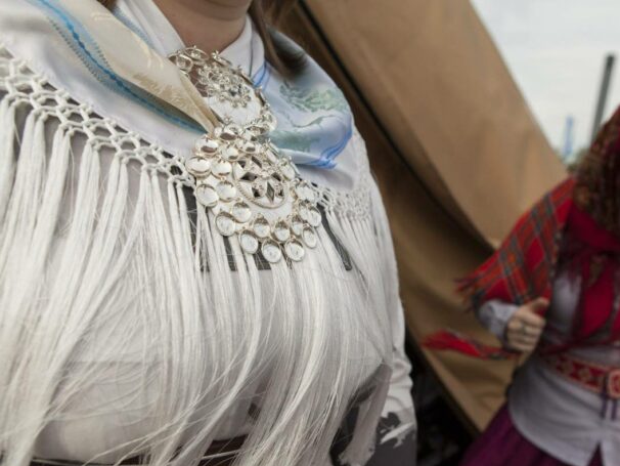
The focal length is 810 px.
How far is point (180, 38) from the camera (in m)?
0.99
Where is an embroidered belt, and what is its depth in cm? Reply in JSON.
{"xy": [599, 376], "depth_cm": 164.5}
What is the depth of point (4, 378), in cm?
84.1
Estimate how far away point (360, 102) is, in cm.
167.0
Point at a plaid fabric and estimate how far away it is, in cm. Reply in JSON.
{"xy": [516, 269], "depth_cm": 167.8}
